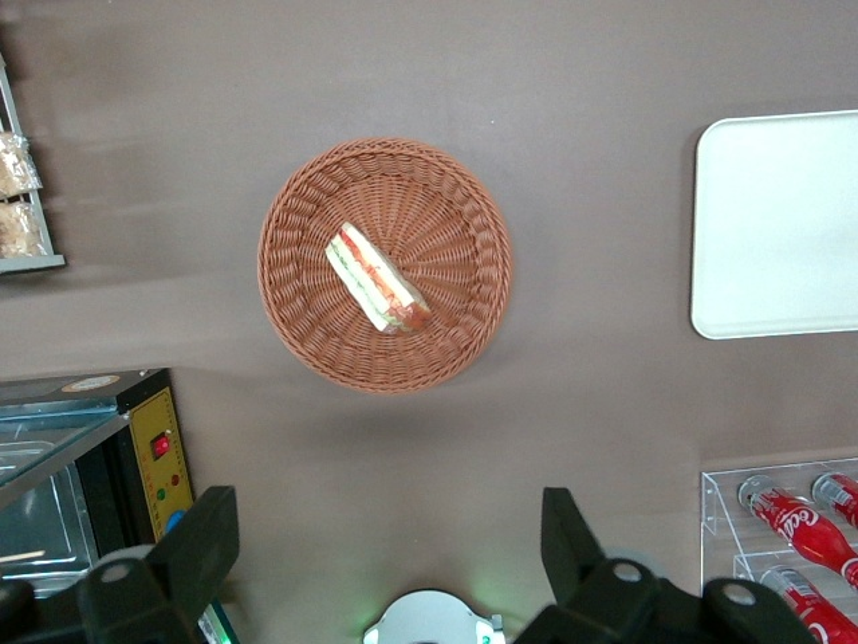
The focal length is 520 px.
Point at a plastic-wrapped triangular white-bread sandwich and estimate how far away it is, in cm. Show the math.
Location: (392, 302)
Opposite edges: (357, 300), (393, 266)
Size in the image = √((393 − 357)² + (300 − 266)²) = 50 px
True size ≈ 5.3 cm
Depth = focal length × true size / size in the image = 520 × 5.3 / 50 = 55.1 cm
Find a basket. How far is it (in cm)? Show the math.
Location: (404, 191)
Opposite edges: (384, 138), (384, 392)
Size in the image = 392 − 138 = 254 px
True size ≈ 28.9 cm
Depth = focal length × true size / size in the image = 520 × 28.9 / 254 = 59.2 cm
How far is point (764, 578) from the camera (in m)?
0.701
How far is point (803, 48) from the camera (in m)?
0.595
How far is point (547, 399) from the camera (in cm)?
68.6
